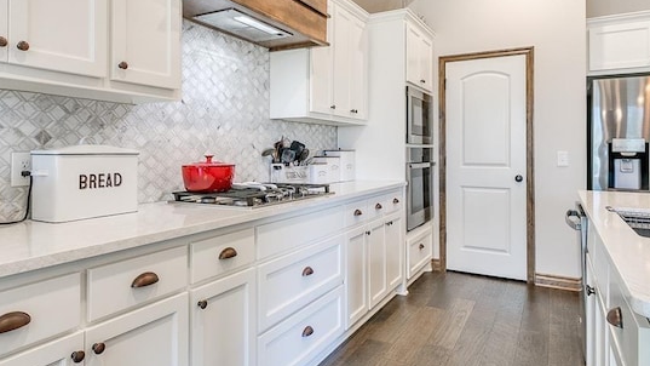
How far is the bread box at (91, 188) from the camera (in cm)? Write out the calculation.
Edge pixels: (32, 183), (138, 183)
Actual span ~ 37.1 cm
Span in the image = 138 - 32 = 106 px
Focal length ~ 420 px
Distance from the camera = focal length * actual span / span in the image = 420 * 37.1 / 106 = 147.0 cm
